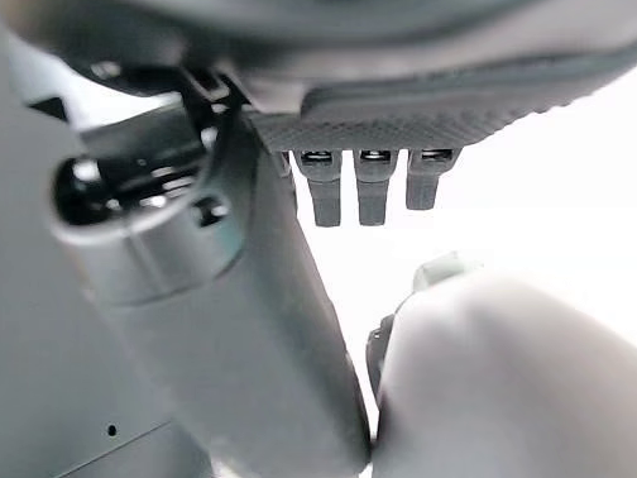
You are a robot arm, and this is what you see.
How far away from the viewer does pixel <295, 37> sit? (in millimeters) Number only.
47
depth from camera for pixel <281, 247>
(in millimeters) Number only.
63
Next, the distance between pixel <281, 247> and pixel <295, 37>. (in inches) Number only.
1.2
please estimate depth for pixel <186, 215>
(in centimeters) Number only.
5.0
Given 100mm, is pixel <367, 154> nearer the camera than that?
No.
